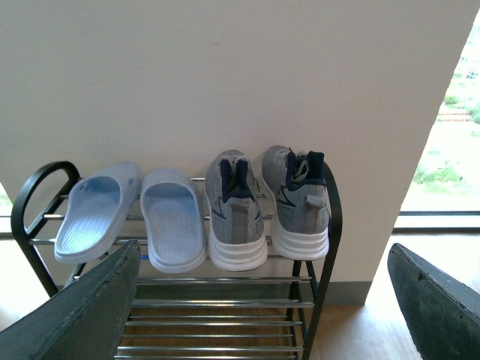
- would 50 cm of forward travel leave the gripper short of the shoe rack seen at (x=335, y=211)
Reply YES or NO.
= NO
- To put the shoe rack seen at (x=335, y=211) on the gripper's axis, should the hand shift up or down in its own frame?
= down
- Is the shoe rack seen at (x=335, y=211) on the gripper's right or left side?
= right
